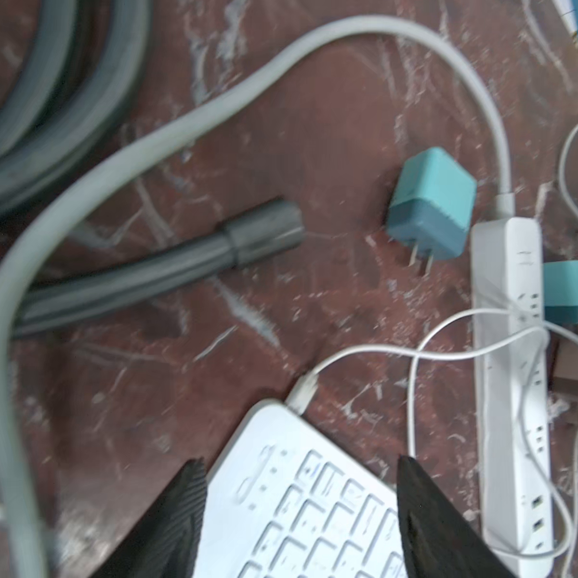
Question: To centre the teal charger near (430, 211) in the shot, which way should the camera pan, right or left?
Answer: right

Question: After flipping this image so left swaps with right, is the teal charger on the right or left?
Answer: left

